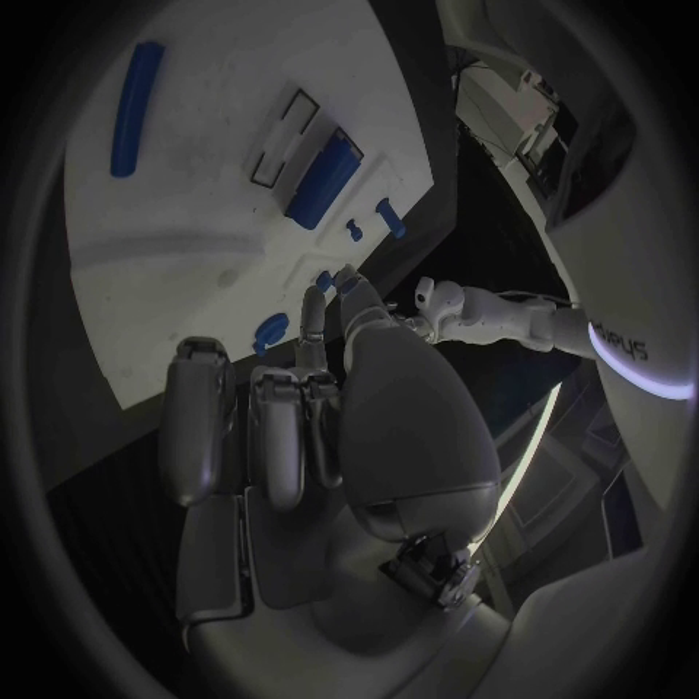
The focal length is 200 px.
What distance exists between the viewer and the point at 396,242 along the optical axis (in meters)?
0.397

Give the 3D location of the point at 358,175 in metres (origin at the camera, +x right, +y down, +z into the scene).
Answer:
(0.014, -0.142, 0.171)

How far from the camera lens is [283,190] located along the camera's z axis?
0.121 metres

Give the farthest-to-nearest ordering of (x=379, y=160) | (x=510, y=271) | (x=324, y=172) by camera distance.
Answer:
(x=510, y=271) → (x=379, y=160) → (x=324, y=172)

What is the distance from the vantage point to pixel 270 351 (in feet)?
1.379

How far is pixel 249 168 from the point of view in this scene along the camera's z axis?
0.331 ft

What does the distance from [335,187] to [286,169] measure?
37mm

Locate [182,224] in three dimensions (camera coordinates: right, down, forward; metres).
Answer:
(-0.111, -0.068, 0.097)

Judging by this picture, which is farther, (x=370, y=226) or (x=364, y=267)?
(x=364, y=267)

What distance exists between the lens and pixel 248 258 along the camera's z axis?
153mm

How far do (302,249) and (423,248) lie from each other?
1.632ft

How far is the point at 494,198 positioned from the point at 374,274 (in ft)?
3.856

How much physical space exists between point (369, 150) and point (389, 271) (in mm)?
409

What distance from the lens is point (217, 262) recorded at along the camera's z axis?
132 millimetres

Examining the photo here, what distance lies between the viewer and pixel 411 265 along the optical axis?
2.172 feet

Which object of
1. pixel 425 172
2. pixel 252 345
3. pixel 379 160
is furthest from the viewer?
pixel 252 345

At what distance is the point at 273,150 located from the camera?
0.094 meters

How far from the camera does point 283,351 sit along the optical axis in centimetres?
48.4

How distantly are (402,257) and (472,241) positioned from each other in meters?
0.843

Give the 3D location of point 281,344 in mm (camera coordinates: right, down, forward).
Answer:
(-144, -8, 437)

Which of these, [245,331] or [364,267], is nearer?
[245,331]

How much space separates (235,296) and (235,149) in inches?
4.73

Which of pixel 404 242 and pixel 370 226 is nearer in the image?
pixel 370 226
